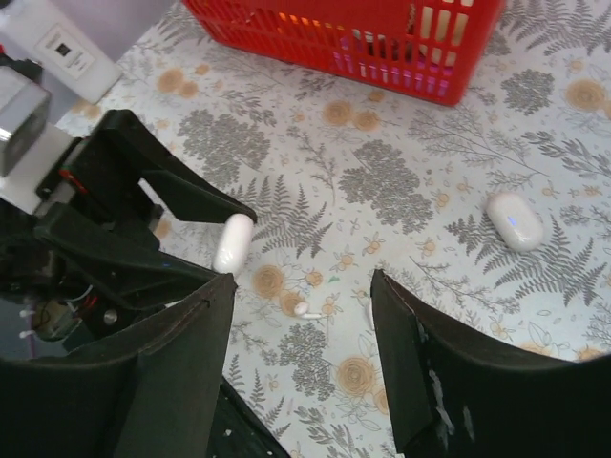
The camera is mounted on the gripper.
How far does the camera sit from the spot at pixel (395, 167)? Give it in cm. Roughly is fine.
Roughly 46cm.
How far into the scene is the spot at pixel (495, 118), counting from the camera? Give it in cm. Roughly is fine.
About 45cm.
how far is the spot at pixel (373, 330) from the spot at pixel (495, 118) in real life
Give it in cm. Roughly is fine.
My estimate is 29cm.
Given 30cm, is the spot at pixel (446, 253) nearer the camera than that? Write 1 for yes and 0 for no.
0
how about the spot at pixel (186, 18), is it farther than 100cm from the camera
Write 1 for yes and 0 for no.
0
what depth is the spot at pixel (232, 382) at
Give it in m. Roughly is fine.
Its depth is about 0.43m.
